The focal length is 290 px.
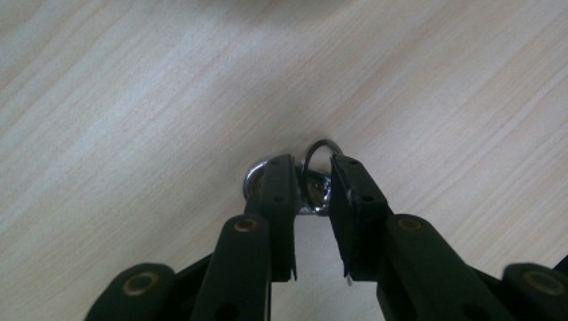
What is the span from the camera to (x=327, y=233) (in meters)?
0.129

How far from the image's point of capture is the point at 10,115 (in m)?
0.100

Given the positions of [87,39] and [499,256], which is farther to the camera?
[499,256]

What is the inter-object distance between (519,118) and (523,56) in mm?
28

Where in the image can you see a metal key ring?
[316, 194]

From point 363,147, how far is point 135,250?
0.103 meters

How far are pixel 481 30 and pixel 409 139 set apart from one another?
57 millimetres

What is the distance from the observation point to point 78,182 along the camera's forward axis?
0.107m

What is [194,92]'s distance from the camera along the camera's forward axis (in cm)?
10.9

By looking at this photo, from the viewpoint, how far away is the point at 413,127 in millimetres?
128

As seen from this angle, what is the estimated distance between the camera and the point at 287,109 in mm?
117

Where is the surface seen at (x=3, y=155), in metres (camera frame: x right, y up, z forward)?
(-0.099, 0.002, 0.102)

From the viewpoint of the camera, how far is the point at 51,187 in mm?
106

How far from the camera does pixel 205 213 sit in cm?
11.8

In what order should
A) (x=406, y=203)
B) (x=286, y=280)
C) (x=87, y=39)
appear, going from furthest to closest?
(x=406, y=203) > (x=87, y=39) > (x=286, y=280)

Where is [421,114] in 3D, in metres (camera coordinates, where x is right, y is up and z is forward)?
(0.060, 0.020, 0.127)

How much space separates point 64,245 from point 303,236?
94 millimetres

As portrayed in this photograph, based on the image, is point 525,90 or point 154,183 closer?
point 154,183
